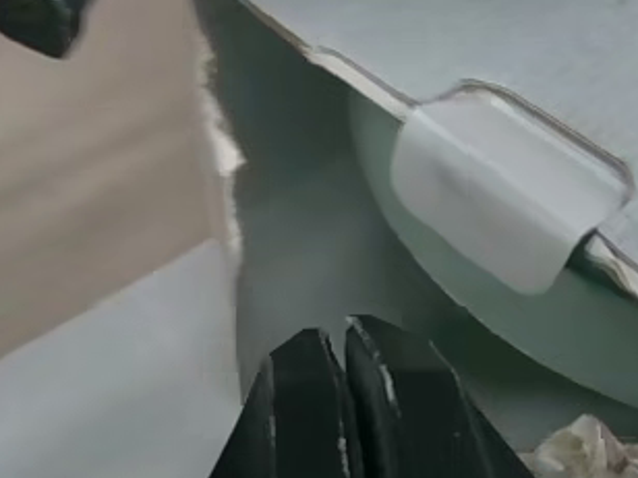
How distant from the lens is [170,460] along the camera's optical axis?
17.4 centimetres

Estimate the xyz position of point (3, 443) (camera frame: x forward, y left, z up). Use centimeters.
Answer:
(17.5, 7.1, -4.6)

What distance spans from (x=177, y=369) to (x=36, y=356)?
0.113ft

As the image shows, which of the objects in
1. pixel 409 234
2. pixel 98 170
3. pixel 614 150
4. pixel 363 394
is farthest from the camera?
pixel 98 170

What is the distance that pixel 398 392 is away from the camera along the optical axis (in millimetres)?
76

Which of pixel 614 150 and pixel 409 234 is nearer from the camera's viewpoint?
pixel 614 150

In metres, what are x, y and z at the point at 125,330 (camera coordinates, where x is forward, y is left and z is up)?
(0.195, 0.048, -0.022)

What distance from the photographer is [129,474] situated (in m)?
0.172

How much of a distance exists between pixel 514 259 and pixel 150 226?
120mm

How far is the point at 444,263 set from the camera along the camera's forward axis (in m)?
0.139

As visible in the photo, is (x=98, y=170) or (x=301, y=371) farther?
(x=98, y=170)

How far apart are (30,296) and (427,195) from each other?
117 mm

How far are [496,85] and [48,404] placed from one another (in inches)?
4.77

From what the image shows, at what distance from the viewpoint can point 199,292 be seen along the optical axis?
0.203m

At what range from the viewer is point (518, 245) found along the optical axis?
12.1cm

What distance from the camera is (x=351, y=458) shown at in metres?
0.070

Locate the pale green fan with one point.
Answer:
[581, 361]

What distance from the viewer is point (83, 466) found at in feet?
0.566
